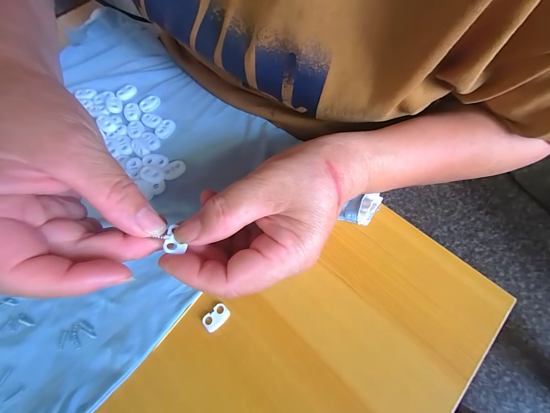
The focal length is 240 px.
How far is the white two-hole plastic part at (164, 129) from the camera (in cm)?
23.9
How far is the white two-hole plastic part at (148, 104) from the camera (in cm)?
25.3
